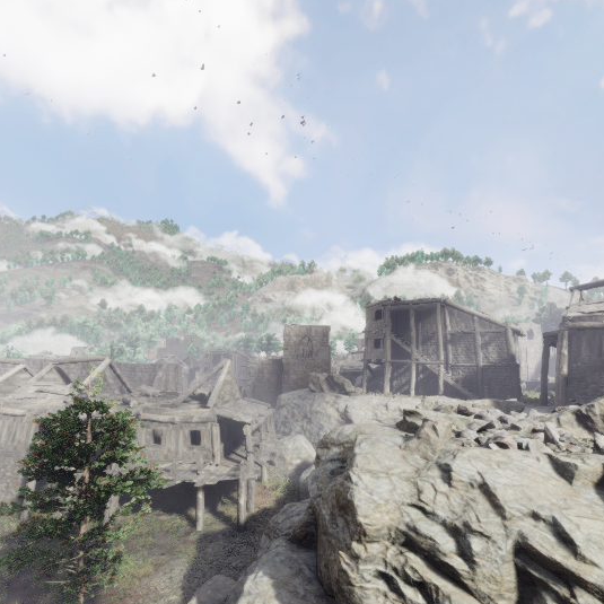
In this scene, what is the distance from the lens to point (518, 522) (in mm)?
6480

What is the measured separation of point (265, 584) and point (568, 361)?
21.8m

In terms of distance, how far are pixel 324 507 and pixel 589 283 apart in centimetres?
2654

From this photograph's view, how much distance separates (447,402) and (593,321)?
1277 centimetres

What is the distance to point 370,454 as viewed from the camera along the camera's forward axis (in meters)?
8.44

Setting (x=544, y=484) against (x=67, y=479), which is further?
(x=67, y=479)

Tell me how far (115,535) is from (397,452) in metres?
9.84

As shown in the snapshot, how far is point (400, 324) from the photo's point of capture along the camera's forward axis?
36.2m

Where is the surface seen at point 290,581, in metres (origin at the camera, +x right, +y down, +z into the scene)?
(-0.30, 7.04, 8.57)

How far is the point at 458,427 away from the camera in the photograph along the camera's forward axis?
33.5 feet

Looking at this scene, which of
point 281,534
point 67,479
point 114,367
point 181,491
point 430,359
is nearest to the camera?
point 67,479

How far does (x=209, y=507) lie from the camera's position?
1966 centimetres

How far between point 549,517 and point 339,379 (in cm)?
2531

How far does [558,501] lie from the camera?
673 centimetres

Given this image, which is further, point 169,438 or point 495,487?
point 169,438

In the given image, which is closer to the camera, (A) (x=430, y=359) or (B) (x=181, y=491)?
(B) (x=181, y=491)

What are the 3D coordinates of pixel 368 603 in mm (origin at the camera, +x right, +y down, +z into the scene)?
(1263, 5817, 6619)

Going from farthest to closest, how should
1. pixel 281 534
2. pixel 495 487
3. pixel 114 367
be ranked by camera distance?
pixel 114 367, pixel 281 534, pixel 495 487

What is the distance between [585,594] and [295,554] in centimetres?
650

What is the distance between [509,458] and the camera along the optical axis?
784cm

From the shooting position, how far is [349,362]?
67919 millimetres

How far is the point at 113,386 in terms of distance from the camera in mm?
37046

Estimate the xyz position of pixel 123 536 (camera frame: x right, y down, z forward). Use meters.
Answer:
(-5.93, 7.85, 11.21)
